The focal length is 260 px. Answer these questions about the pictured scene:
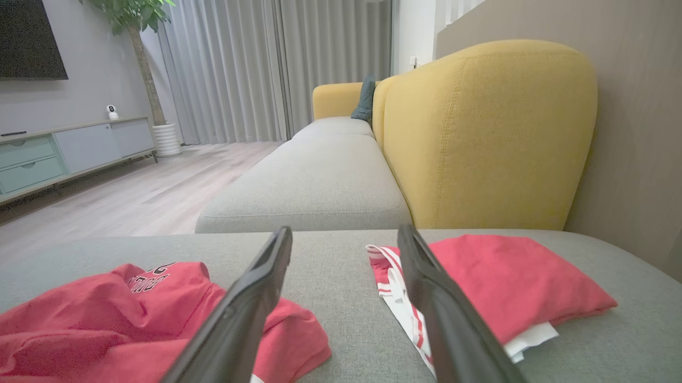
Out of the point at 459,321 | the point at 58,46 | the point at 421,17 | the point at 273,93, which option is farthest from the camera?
the point at 273,93

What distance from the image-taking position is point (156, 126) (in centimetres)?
302.2

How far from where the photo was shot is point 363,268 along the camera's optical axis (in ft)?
1.132

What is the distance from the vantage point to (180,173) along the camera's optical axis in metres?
2.410

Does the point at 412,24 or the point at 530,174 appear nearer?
the point at 530,174

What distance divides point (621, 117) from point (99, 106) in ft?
12.233

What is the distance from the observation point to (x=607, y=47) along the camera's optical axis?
0.463 metres

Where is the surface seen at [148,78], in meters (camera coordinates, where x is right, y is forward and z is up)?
(-2.228, 2.949, 1.553)

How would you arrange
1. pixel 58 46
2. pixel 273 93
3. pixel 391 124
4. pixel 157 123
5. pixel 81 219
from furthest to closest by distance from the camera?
pixel 273 93
pixel 157 123
pixel 58 46
pixel 81 219
pixel 391 124

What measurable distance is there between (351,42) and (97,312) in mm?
3861

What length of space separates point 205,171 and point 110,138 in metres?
0.868

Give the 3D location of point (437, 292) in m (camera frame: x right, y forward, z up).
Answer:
(0.027, 0.075, -0.023)

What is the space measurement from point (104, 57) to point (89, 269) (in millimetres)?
3440

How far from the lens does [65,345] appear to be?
0.189 meters

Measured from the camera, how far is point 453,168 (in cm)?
52.5

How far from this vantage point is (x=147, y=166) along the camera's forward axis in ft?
8.952

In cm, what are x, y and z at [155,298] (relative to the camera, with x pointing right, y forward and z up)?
(-17.4, 24.2, -8.1)

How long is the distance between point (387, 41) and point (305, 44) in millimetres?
1051

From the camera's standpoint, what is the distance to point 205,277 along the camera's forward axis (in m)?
0.276

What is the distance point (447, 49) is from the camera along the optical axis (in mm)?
1384

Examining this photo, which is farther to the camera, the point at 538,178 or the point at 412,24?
the point at 412,24

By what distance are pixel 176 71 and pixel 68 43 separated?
1.373 metres

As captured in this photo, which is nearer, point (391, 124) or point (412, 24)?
point (391, 124)
